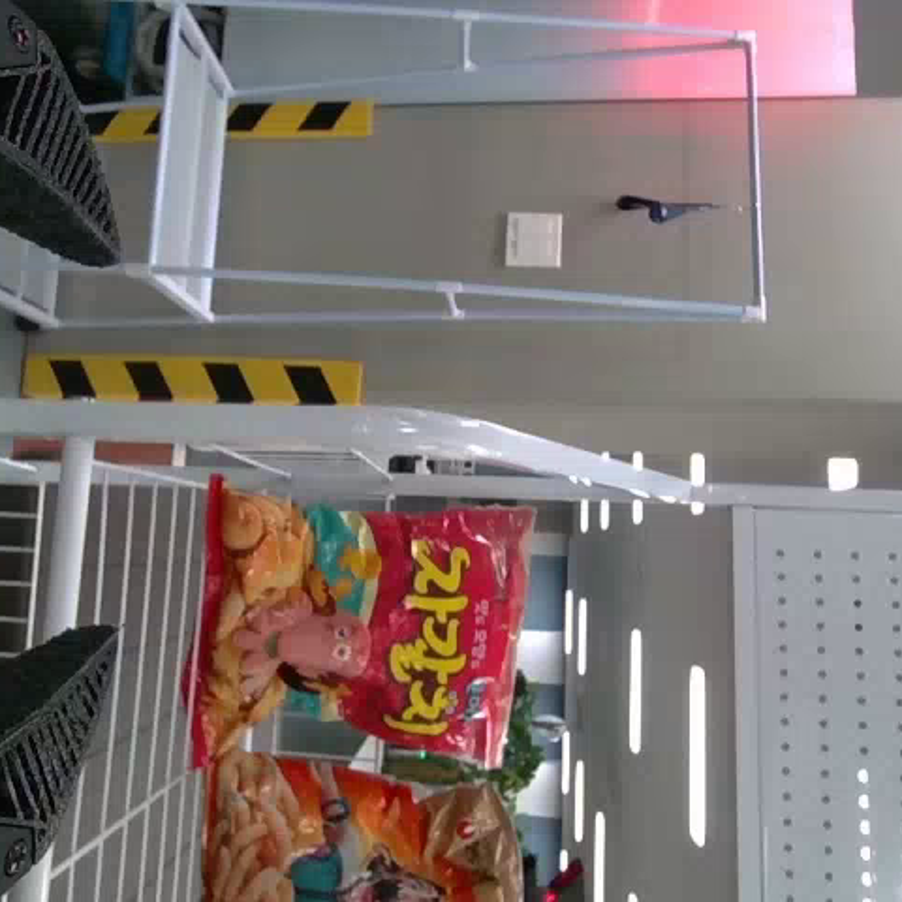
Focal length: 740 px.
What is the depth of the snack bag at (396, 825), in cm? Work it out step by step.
Physical size ≈ 19.0 cm
Endpoints: (205, 825), (512, 825)
Apparent size = 512 − 205 = 307 px
Distance from the camera = focal length × physical size / apparent size = 740 × 19.0 / 307 = 45.8 cm
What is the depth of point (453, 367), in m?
1.576
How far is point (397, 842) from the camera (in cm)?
45.4
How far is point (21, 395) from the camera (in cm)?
167.0
